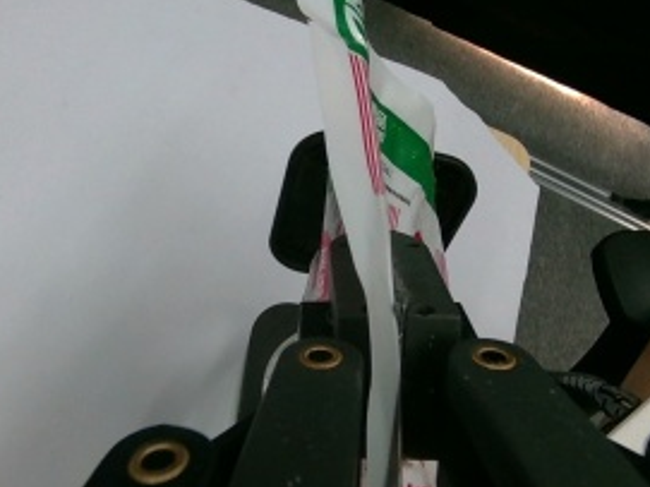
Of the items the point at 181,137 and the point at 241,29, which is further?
the point at 241,29

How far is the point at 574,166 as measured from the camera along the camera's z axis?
1.41m

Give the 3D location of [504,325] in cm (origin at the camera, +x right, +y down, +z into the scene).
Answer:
(12.1, 5.5, 35.0)

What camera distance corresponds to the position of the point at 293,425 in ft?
0.20

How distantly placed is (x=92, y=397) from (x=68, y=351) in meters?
0.03

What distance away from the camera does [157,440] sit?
2.33 inches

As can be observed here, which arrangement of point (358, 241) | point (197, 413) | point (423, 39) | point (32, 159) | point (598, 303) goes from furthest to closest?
point (423, 39)
point (598, 303)
point (32, 159)
point (197, 413)
point (358, 241)

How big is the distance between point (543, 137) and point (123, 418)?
1.41 meters

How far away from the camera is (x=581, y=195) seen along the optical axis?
135.1 cm

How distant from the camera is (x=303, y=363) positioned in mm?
71

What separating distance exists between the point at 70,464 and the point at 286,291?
14.7 centimetres

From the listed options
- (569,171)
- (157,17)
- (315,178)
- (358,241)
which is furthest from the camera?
(569,171)

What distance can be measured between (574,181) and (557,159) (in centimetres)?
7.8

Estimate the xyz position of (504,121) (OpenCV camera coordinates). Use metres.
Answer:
(0.496, -0.338, 1.428)

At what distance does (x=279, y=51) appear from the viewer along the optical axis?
0.43 metres

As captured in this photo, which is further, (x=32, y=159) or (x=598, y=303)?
(x=598, y=303)

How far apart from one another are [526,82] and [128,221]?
1477 mm

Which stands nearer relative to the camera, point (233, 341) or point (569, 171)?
point (233, 341)

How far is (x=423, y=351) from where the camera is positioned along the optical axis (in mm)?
82

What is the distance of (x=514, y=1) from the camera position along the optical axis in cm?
120.4

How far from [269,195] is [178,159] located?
67mm

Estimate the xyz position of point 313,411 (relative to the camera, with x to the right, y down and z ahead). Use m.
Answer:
(-0.001, 0.020, 0.062)

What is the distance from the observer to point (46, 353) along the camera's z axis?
11.00 inches
